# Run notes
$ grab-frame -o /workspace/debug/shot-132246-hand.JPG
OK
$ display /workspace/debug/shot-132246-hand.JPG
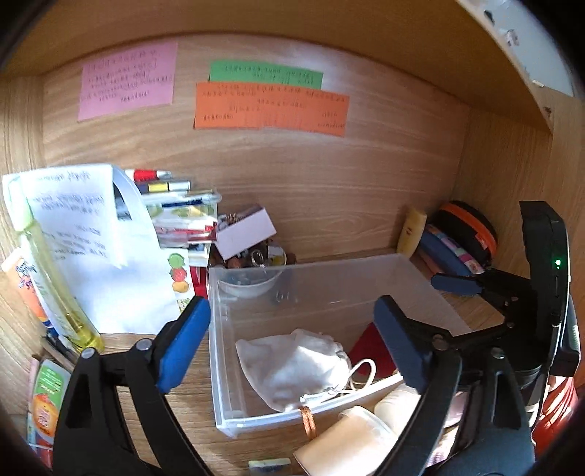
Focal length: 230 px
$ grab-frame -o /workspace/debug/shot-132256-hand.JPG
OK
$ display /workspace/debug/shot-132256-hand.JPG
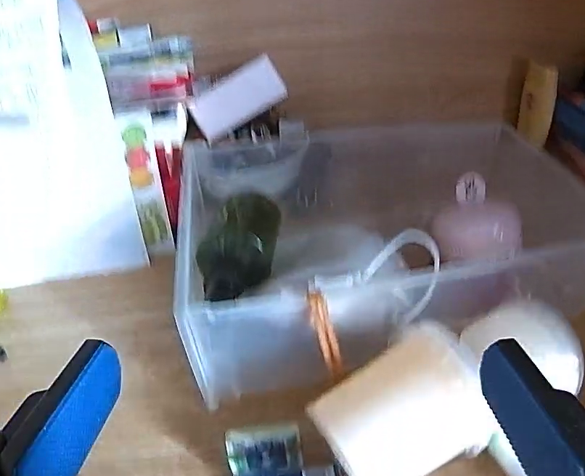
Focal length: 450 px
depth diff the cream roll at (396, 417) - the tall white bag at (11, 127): -8.3 cm
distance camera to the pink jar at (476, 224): 26.0 cm
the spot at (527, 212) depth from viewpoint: 31.6 cm
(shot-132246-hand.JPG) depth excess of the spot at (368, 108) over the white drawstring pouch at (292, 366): 12.7 cm
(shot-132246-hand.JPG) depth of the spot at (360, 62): 24.1 cm
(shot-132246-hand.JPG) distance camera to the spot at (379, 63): 24.2 cm
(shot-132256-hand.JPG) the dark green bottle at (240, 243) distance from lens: 23.3 cm
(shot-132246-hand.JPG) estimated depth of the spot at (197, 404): 16.2 cm
